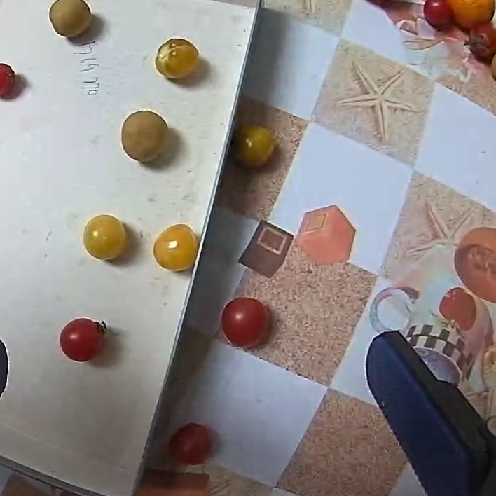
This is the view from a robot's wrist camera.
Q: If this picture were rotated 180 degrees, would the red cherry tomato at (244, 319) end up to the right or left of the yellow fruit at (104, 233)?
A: Left
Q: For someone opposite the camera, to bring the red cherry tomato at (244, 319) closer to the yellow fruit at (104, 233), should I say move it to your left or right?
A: Right
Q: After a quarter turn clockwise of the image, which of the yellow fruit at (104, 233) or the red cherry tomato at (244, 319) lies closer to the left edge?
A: The red cherry tomato
